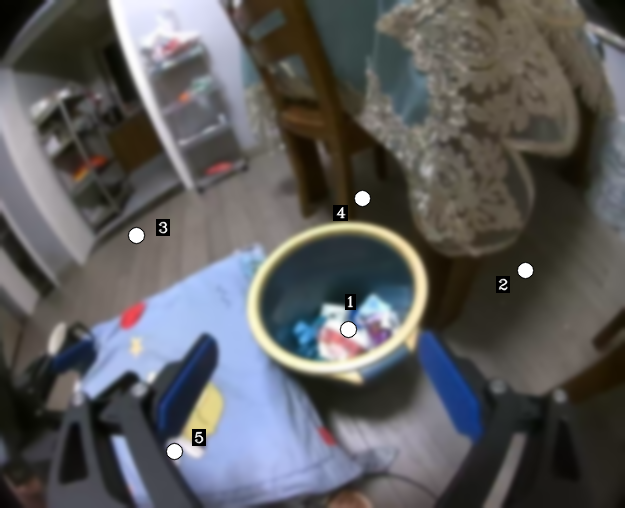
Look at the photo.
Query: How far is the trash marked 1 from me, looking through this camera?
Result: approx. 0.465 meters
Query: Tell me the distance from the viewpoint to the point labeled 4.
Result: approx. 0.951 meters
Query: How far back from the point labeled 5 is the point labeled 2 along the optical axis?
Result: approx. 0.298 meters
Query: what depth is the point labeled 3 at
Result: approx. 1.306 meters
